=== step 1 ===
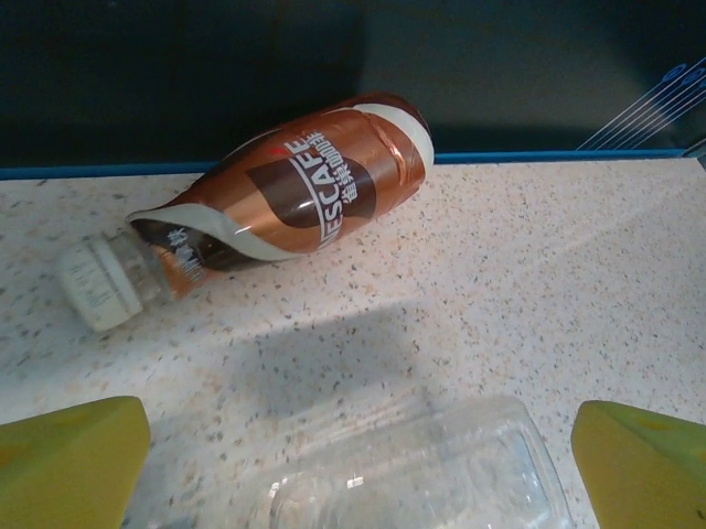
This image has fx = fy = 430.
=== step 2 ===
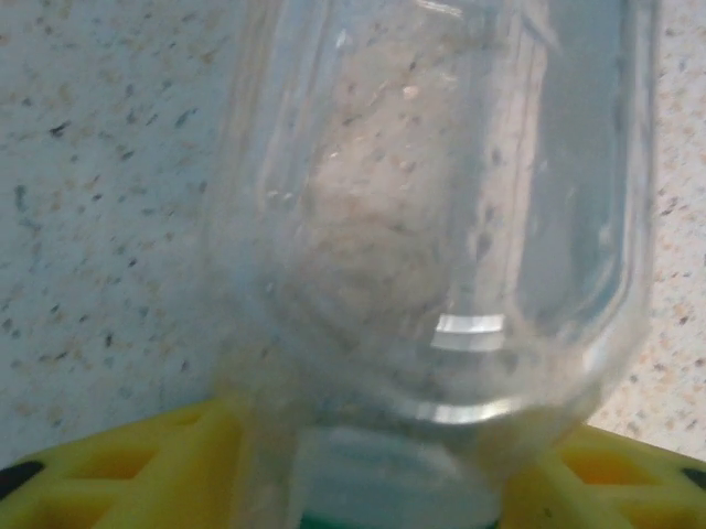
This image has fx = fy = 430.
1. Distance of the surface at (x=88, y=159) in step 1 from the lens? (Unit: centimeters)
About 19.8 cm from the camera.
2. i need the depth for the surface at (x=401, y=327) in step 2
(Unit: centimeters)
Somewhere near 9.9 cm.
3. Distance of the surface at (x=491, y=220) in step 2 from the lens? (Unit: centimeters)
Around 10.4 cm.
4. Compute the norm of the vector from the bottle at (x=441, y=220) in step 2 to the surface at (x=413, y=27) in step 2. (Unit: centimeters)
Straight line: 5.2 cm.
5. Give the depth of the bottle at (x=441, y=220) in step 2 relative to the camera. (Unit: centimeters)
10.4 cm, roughly.
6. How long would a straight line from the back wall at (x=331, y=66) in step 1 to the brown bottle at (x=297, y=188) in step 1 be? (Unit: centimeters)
7.5 cm
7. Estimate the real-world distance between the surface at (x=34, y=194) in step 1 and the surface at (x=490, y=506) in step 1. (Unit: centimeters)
Around 24.6 cm, point to point.
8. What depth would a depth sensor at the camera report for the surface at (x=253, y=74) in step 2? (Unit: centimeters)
Depth: 10.7 cm.
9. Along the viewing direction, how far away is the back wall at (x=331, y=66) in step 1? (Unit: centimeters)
Depth: 20.4 cm.
